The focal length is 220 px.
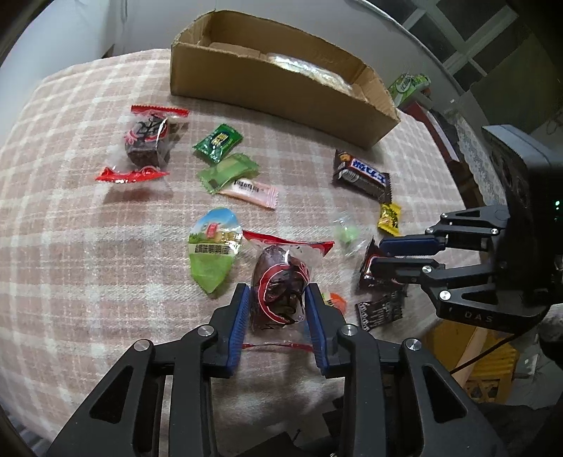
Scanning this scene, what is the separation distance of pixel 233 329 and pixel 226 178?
0.112 metres

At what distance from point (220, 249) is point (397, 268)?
12.5 cm

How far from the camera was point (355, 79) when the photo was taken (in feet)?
0.911

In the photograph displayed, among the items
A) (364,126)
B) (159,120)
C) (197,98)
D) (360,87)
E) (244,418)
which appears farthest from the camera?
(360,87)

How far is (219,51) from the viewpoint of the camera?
12.5 centimetres

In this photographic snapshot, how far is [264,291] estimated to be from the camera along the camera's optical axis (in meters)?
0.108

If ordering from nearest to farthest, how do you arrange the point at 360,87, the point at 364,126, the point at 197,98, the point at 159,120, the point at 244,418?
the point at 244,418, the point at 159,120, the point at 197,98, the point at 364,126, the point at 360,87

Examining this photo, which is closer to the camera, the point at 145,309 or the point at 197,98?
the point at 145,309

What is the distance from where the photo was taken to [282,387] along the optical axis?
12.3 cm

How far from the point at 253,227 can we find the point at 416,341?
0.410ft

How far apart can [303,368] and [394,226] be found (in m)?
0.161

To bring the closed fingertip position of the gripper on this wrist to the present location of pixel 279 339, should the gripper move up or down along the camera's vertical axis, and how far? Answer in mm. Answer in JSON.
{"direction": "down", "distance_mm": 37}

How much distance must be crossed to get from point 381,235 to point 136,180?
8.64 inches

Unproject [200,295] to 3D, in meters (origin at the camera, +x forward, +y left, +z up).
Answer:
(0.127, 0.048, -0.039)

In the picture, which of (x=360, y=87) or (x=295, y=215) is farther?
(x=360, y=87)

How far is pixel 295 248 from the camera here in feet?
0.390

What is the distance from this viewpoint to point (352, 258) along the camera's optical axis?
0.179 m

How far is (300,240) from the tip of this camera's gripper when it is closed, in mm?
50

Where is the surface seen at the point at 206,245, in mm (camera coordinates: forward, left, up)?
(124, 42, -7)

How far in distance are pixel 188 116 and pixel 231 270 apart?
146 mm

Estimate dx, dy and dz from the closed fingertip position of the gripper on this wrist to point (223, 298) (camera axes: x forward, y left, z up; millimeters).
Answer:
(1, 34, -7)

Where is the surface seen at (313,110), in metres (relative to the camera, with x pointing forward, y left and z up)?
(0.193, -0.036, 0.126)

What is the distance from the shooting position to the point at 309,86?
16.3 centimetres

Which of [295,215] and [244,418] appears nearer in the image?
[244,418]

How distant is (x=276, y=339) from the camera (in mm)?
134

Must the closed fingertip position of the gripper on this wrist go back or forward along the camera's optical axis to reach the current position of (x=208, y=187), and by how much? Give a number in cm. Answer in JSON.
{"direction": "forward", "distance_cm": 2.2}

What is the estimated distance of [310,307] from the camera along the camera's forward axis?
97mm
